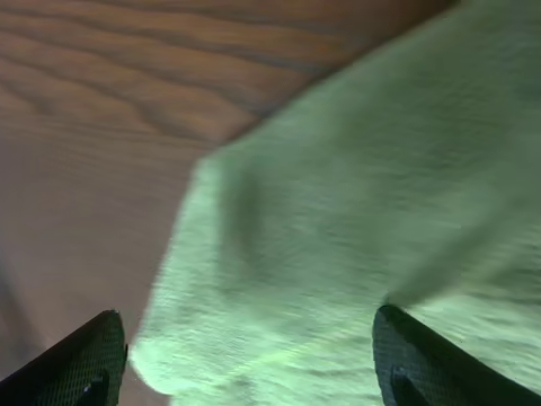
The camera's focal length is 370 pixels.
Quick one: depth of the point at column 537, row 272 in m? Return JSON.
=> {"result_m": 0.10}
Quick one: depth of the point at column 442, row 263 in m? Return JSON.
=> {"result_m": 0.11}
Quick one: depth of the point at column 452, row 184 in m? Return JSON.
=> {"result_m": 0.10}
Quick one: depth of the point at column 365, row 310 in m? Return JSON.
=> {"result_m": 0.13}
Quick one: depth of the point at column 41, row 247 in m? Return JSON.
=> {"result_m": 0.22}
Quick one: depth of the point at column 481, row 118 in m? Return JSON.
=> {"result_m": 0.10}
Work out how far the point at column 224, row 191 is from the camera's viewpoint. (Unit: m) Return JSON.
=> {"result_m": 0.14}
